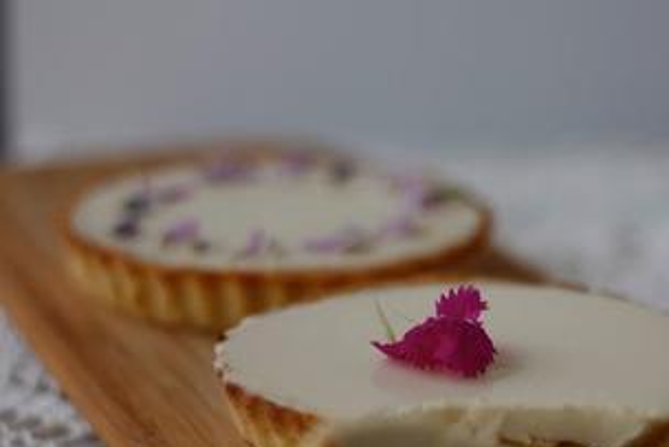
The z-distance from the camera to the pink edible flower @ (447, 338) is 45.9 centimeters.
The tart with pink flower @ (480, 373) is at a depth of 46.0 centimeters.
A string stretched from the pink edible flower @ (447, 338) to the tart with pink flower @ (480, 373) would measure 0.9 centimeters.
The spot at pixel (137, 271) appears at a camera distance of 55.6 centimeters.
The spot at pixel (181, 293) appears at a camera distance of 55.3 centimeters.
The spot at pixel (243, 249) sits 57.2 centimeters from the camera.
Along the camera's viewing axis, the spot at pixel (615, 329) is 48.8 centimeters out.
